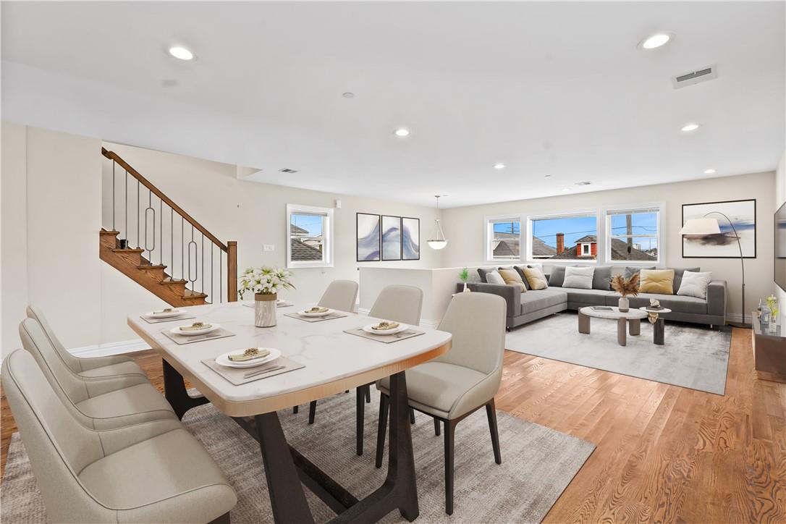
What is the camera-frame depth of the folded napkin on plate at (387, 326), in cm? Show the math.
Edge pixels: (371, 326), (399, 325)
Real span across the view ≈ 14.4 cm
Span in pixels = √((399 − 371)² + (326 − 325)²) = 28 px
Focal length ≈ 360 px
Distance from the camera = focal length × real span ÷ span in pixels = 360 × 14.4 ÷ 28 = 185.1 cm
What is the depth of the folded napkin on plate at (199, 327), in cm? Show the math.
Edge pixels: (179, 328), (215, 326)
Real span across the view ≈ 19.3 cm
Span in pixels = √((215 − 179)² + (328 − 326)²) = 36 px
Distance from the camera = focal length × real span ÷ span in pixels = 360 × 19.3 ÷ 36 = 193.0 cm
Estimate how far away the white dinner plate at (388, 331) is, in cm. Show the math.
Edge pixels: (362, 328), (408, 328)
Real span across the view ≈ 23.1 cm
Span in pixels = 408 − 362 = 46 px
Distance from the camera = focal length × real span ÷ span in pixels = 360 × 23.1 ÷ 46 = 180.8 cm
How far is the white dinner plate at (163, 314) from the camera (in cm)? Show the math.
Edge pixels: (146, 316), (186, 312)
Real span across the view ≈ 25.7 cm
Span in pixels = √((186 − 146)² + (316 − 312)²) = 40 px
Distance from the camera = focal length × real span ÷ span in pixels = 360 × 25.7 ÷ 40 = 231.3 cm
